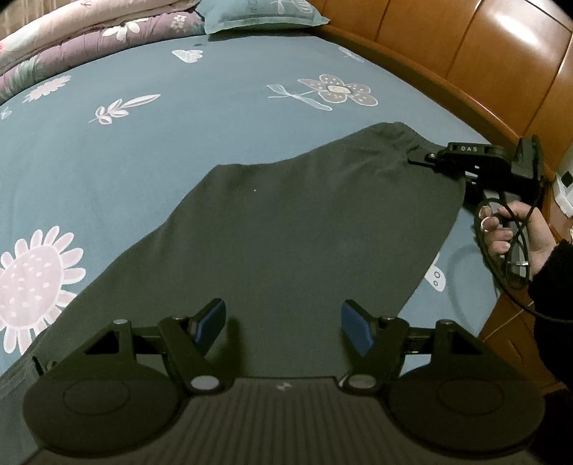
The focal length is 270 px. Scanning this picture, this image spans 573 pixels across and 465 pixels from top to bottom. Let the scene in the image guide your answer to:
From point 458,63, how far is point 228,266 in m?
0.739

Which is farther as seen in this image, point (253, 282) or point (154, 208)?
point (154, 208)

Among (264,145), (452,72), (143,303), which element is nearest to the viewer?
(143,303)

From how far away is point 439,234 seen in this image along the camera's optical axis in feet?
0.895

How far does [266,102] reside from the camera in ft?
1.254

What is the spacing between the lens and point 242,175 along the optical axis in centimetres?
25.2

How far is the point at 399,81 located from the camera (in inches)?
23.55

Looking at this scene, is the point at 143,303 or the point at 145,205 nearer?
the point at 143,303

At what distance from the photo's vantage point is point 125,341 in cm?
7.3

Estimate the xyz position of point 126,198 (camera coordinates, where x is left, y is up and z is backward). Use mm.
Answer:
(159, 44, -237)

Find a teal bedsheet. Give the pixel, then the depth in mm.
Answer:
(178,118), 326 mm

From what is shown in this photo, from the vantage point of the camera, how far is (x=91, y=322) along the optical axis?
0.156 metres

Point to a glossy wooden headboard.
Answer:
(483,53)

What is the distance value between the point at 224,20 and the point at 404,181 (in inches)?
27.57

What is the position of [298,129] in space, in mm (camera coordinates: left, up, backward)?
(-21, 156, -346)

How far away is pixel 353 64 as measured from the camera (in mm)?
605

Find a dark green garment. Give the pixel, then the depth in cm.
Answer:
(304, 229), 23.9 cm

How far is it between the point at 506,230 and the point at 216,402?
0.353m

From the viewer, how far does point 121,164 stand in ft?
0.861

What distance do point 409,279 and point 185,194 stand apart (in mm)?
232
